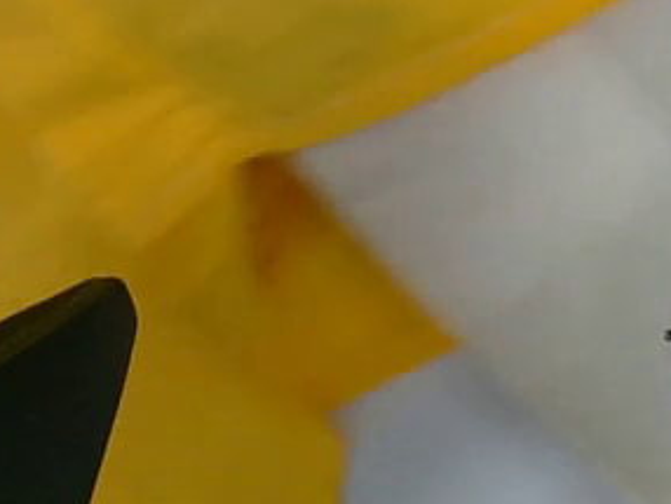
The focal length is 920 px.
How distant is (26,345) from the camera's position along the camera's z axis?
120mm

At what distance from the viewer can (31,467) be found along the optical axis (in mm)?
123

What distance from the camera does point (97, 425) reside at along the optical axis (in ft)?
0.48

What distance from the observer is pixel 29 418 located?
0.12m

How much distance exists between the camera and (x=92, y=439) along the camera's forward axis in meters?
0.14

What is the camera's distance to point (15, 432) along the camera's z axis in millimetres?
118
